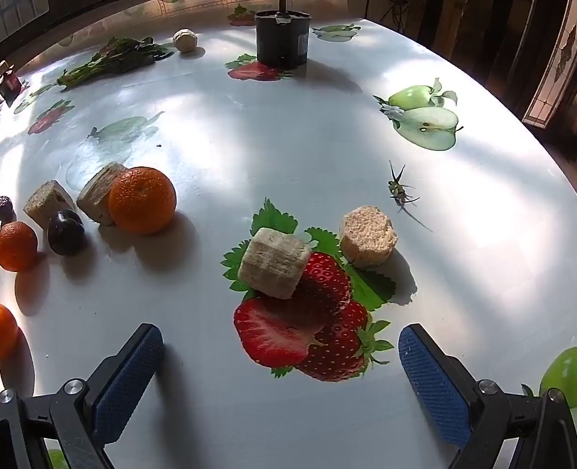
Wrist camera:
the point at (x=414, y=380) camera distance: 0.091 metres
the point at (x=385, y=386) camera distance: 0.098 metres
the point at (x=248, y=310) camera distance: 0.117 metres
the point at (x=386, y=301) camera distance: 0.120 metres
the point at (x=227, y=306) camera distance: 0.118 metres
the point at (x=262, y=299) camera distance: 0.120 metres
